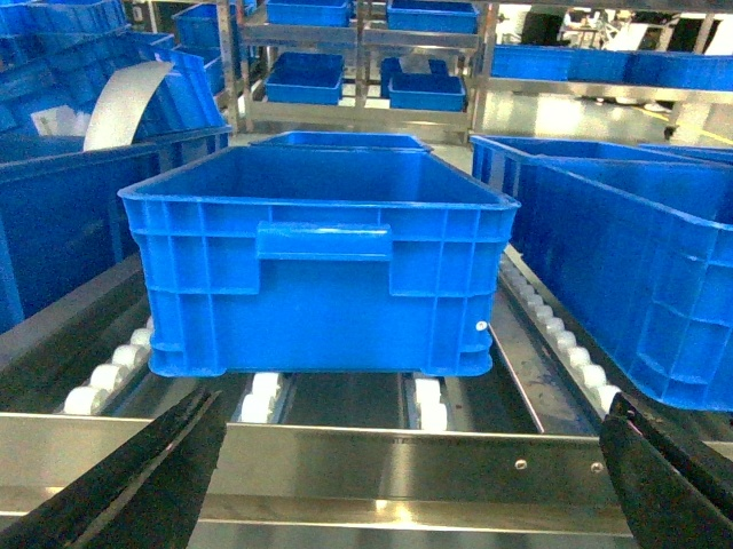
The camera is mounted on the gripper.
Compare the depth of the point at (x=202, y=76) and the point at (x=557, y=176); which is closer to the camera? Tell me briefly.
Going with the point at (x=557, y=176).
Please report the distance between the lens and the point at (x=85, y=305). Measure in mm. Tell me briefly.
Roughly 495 millimeters.
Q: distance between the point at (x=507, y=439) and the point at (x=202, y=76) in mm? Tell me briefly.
Just about 1029 millimeters.
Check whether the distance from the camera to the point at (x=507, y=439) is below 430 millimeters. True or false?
True.
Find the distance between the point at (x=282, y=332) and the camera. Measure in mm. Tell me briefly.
Roughly 397 millimeters.
